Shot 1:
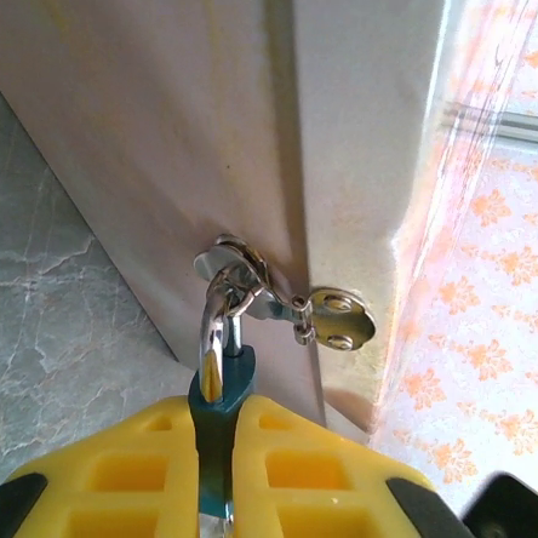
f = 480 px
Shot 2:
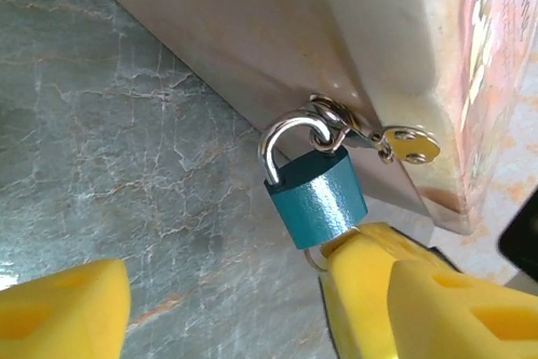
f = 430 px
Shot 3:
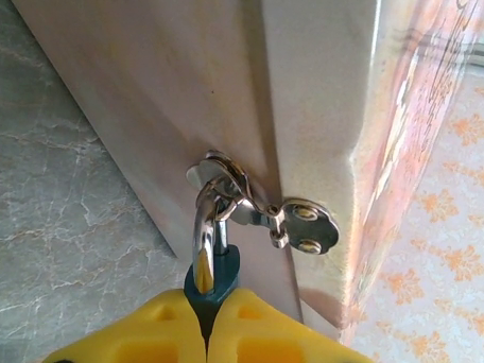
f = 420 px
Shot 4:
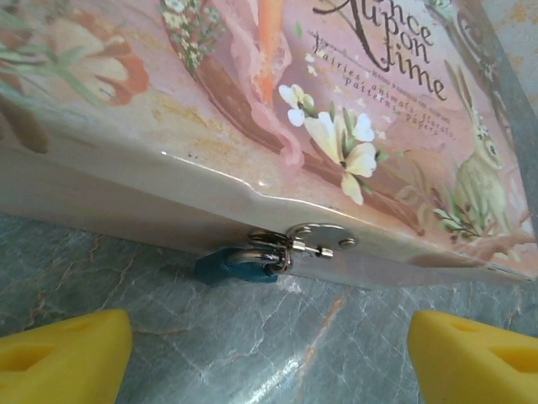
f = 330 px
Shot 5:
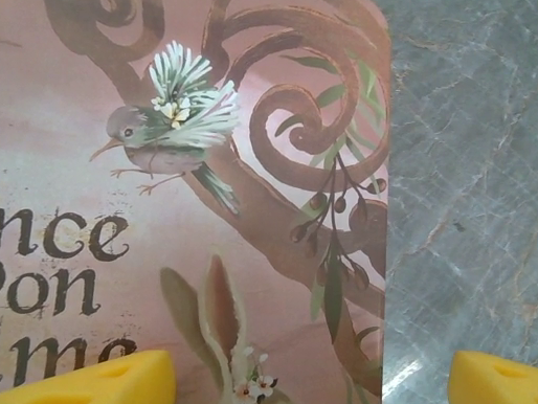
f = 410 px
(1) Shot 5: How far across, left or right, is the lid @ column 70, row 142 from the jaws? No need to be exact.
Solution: Left: 56 millimeters.
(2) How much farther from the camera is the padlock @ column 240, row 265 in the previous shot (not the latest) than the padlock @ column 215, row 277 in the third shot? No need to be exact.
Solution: 21 millimeters.
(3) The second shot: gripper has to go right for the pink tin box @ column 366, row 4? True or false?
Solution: True.
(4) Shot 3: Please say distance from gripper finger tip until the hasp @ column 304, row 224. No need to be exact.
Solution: 31 millimeters.
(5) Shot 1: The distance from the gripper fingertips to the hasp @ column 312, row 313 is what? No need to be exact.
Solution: 30 millimeters.
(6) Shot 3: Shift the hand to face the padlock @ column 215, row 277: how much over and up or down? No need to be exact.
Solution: Right: 2 millimeters, up: 10 millimeters.
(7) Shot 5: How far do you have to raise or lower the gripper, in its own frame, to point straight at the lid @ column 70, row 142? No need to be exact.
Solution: Up: 46 millimeters.
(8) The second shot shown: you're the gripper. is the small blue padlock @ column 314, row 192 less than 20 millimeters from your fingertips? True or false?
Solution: False.
